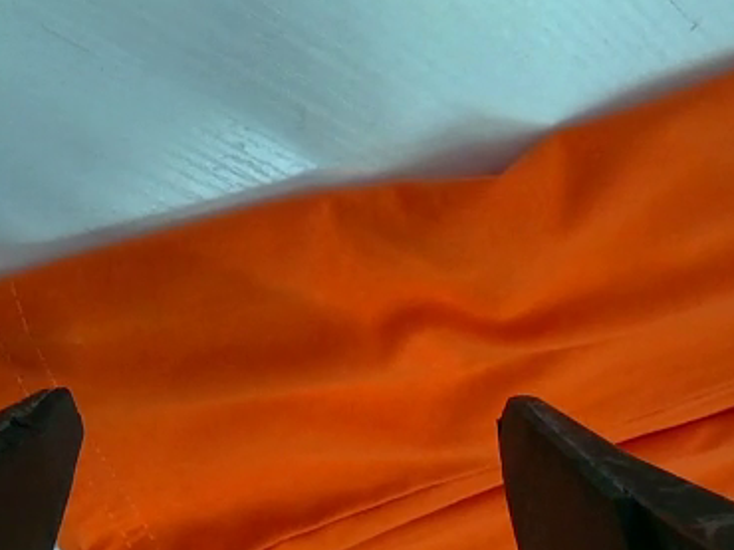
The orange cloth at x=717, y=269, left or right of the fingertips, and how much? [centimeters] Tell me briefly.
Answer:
Looks like 10.8 centimetres right.
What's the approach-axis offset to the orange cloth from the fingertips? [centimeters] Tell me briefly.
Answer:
Something like 5.5 centimetres.
